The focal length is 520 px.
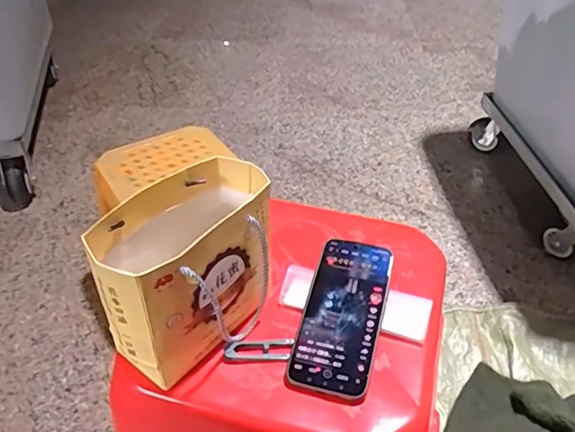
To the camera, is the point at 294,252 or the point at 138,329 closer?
the point at 138,329

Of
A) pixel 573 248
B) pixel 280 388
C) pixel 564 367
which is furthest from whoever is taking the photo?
pixel 573 248

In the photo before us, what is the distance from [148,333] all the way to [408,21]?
6.773ft

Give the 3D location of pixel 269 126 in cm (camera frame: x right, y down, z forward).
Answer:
(-5.7, -27.9, 163.2)

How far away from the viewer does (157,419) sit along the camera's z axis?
1.698 feet

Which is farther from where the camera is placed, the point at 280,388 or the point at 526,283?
the point at 526,283

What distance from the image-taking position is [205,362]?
49.3 cm

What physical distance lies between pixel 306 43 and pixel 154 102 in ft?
2.23

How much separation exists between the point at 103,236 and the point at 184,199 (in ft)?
0.29

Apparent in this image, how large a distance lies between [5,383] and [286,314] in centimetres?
72.5

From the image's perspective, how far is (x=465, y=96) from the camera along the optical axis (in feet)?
5.81

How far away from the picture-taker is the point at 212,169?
0.49 meters

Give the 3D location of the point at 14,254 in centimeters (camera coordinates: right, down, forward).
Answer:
(-62.9, 8.9, 122.6)

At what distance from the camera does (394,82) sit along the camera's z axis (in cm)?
183.7

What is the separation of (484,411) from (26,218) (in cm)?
113.3

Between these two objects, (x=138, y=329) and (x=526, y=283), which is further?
(x=526, y=283)

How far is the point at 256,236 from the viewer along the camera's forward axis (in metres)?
0.47

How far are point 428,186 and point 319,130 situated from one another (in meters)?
0.39

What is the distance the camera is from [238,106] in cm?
172.4

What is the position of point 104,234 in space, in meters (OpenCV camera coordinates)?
(-0.147, 0.015, 0.427)

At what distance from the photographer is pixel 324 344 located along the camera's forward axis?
1.599 feet

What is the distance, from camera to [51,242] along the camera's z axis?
4.136 feet

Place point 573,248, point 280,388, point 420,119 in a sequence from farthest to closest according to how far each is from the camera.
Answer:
1. point 420,119
2. point 573,248
3. point 280,388
